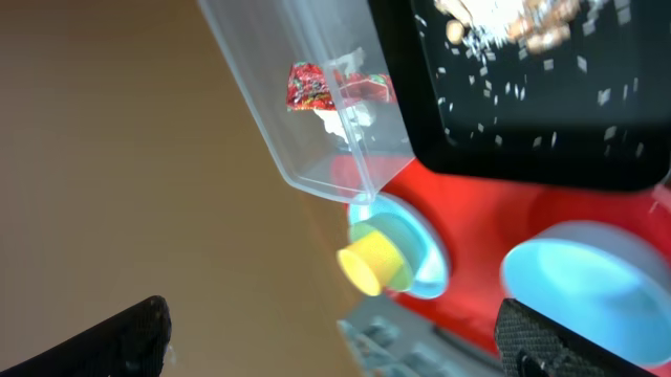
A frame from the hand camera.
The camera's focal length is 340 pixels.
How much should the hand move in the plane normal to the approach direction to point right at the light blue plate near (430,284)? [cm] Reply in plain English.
To line the gripper up with the light blue plate near (430,284) in its own frame, it should move 13.9 centimetres right and 26.0 centimetres down.
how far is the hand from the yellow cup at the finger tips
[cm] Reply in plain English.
Straight-line range from the fingertips to the yellow cup: 35.1 centimetres.
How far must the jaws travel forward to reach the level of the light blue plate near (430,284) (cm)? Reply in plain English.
Only counting the approach direction, the light blue plate near (430,284) is forward of the fingertip plane by 31.7 centimetres.
